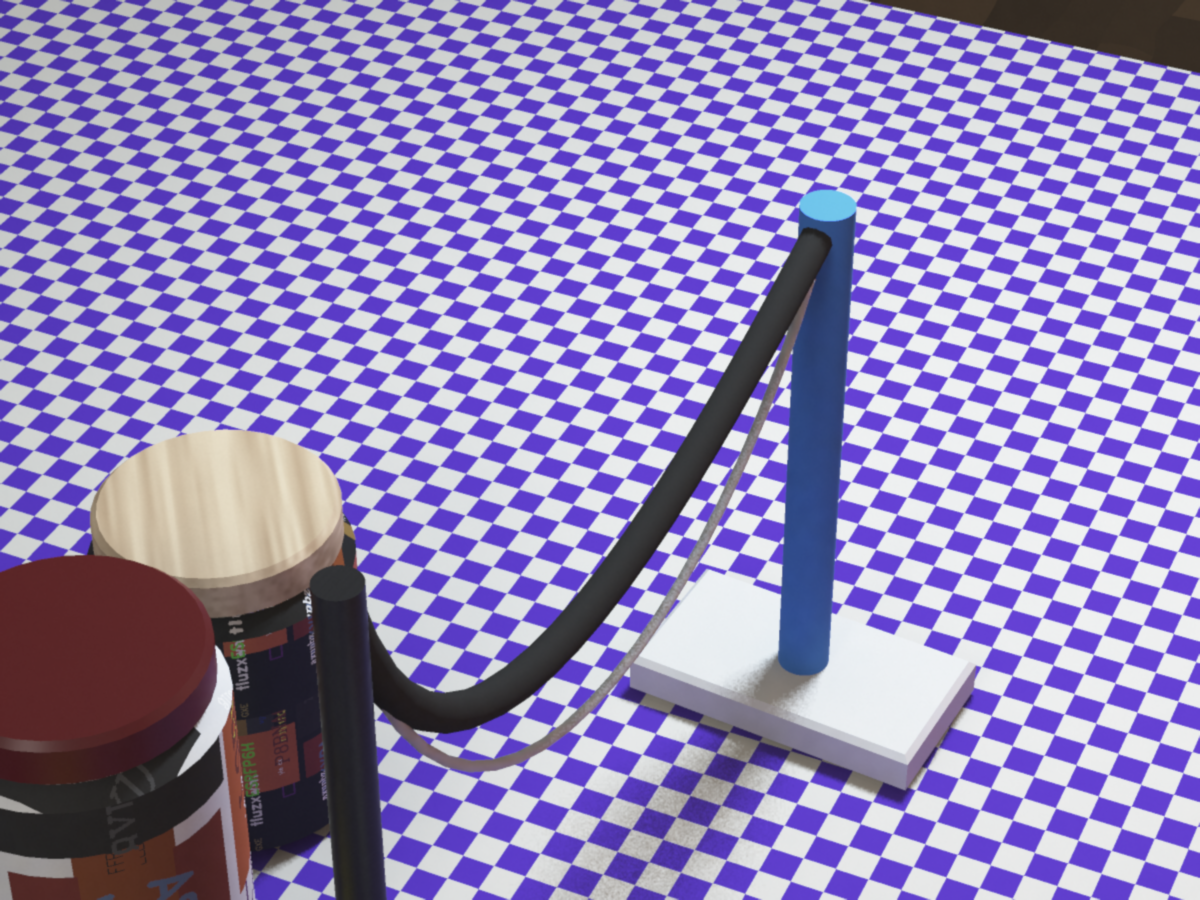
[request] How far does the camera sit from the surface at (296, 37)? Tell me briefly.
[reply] About 129.8 cm.
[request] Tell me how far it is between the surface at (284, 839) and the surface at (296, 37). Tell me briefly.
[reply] Somewhere around 50.8 cm.
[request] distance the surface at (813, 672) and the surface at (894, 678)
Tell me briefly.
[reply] About 2.6 cm.
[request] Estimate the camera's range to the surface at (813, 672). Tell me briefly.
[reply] 94.1 cm from the camera.
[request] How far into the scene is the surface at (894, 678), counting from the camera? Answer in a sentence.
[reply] Its depth is about 94.0 cm.
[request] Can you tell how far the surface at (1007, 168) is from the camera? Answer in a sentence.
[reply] It's 121.1 cm away.
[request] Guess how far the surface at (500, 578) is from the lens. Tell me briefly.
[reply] About 100.3 cm.
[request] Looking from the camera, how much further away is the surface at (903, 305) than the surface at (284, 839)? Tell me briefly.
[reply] 24.0 cm.
